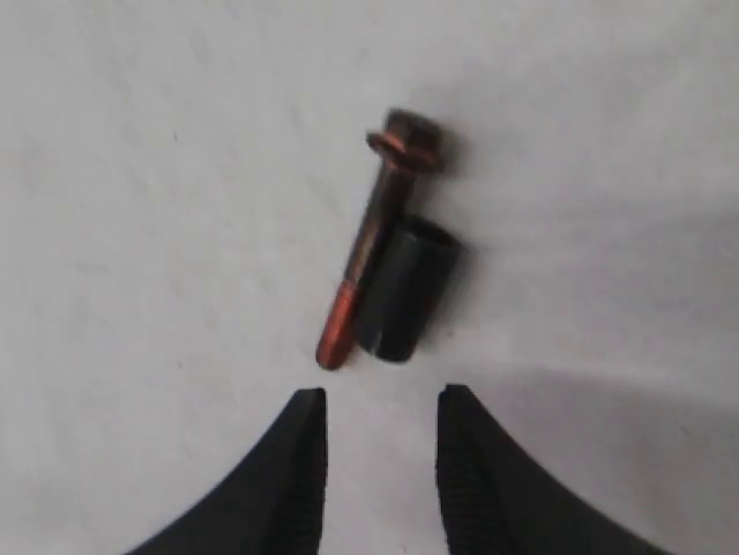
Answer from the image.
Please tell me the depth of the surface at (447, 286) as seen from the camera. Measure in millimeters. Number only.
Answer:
154
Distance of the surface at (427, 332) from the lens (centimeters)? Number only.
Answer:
16.0
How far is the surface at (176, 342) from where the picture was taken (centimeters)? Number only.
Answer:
19.8
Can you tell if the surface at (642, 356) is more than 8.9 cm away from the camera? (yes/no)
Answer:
Yes.
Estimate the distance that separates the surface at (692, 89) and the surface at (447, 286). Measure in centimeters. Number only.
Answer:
7.3
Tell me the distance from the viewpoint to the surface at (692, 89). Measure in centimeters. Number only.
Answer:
12.6
